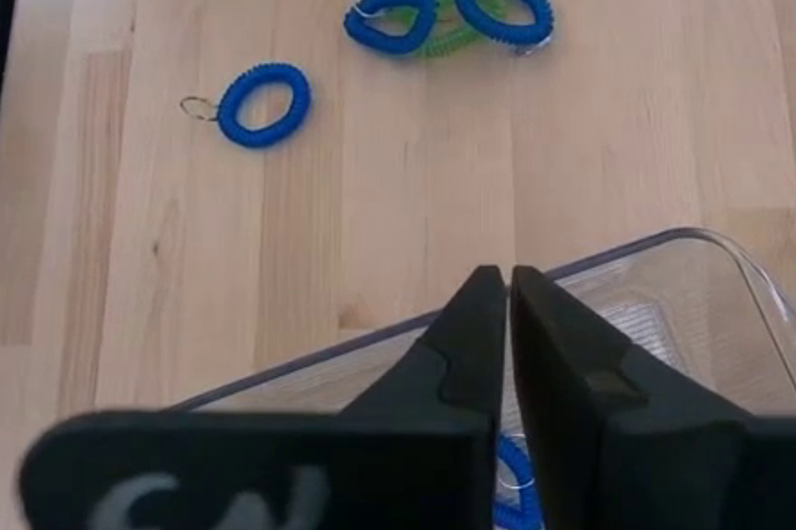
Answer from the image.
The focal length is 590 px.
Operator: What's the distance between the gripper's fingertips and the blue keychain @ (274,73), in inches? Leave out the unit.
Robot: 10.7
